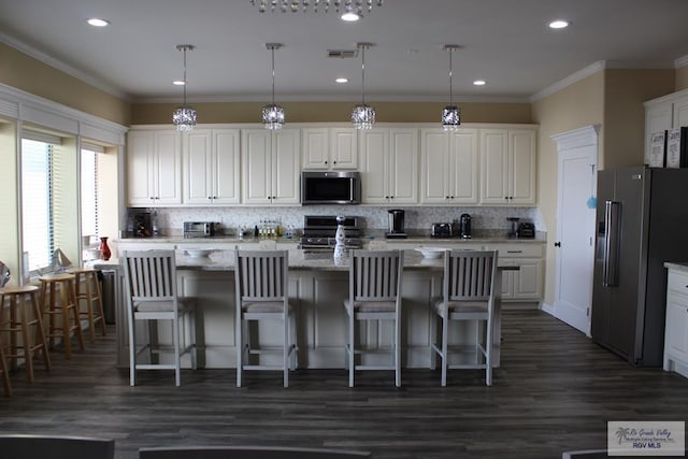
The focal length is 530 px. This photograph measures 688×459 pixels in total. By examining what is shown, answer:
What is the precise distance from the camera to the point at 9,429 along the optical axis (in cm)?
331

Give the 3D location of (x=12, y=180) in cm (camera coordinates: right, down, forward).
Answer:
(-291, -43, 464)

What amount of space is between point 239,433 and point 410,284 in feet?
6.18

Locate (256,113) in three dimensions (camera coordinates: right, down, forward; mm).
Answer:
(-1235, -1637, 7457)

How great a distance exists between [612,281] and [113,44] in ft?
16.6

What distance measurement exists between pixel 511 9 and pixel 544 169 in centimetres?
356

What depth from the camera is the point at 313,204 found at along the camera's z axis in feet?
23.7

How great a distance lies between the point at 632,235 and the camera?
4.68 metres

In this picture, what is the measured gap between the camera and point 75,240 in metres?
5.84

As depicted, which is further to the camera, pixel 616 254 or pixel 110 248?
pixel 110 248

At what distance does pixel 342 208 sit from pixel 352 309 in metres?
3.57

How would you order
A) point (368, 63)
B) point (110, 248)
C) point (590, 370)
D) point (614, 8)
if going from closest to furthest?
point (614, 8)
point (590, 370)
point (368, 63)
point (110, 248)

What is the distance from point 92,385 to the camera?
4.16 meters

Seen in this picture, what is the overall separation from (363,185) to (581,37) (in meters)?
3.31

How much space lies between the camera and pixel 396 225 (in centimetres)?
731

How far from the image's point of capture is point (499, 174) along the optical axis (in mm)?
7230

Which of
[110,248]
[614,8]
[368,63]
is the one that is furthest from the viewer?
[110,248]

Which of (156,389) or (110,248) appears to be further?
(110,248)

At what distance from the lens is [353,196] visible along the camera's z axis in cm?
709

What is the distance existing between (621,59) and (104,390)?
568cm

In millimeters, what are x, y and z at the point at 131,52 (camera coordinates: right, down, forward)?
(-2044, -1708, 5094)

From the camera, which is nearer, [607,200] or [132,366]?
[132,366]

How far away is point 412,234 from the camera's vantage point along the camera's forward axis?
7.47 meters
